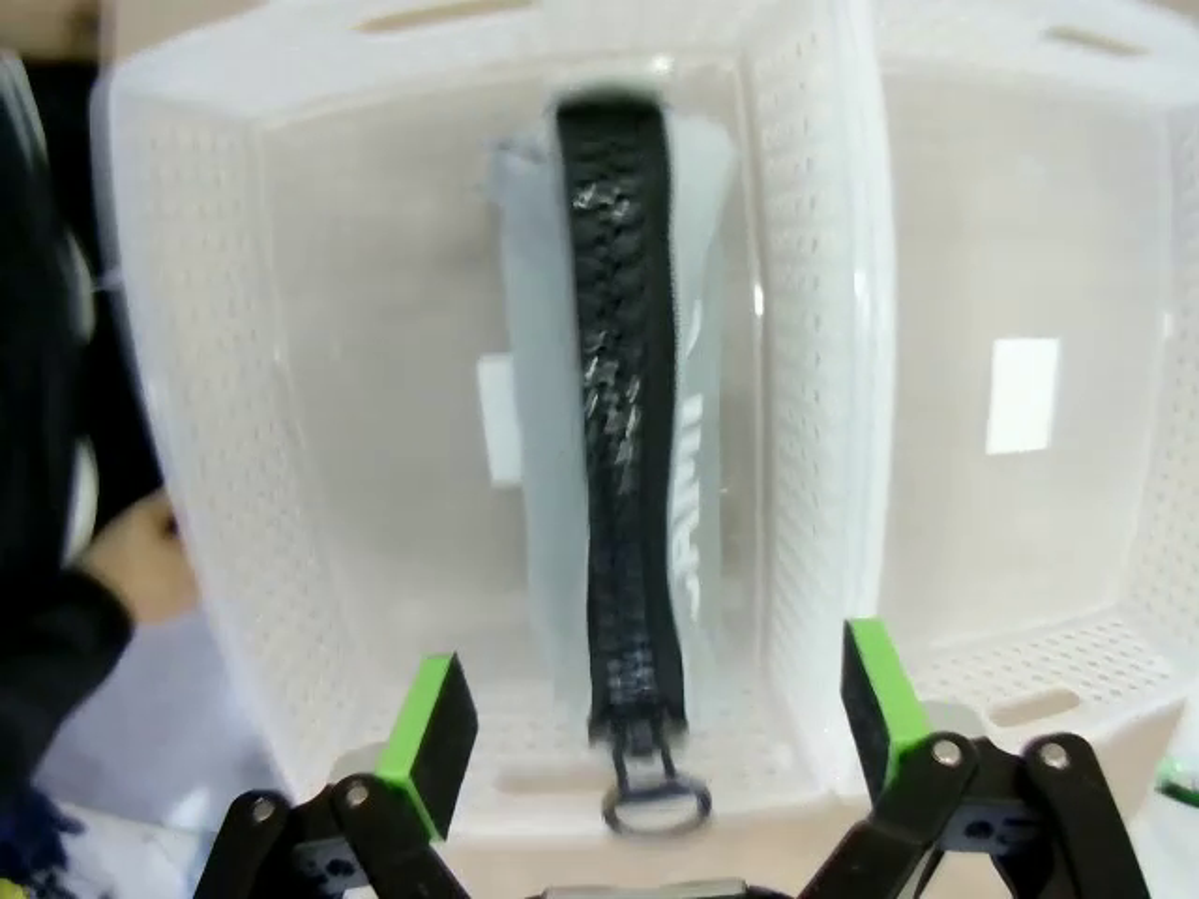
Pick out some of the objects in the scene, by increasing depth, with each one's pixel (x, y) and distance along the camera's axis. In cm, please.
1. white plastic basket: [308, 233], 22.4 cm
2. white plastic basket: [1040, 559], 28.3 cm

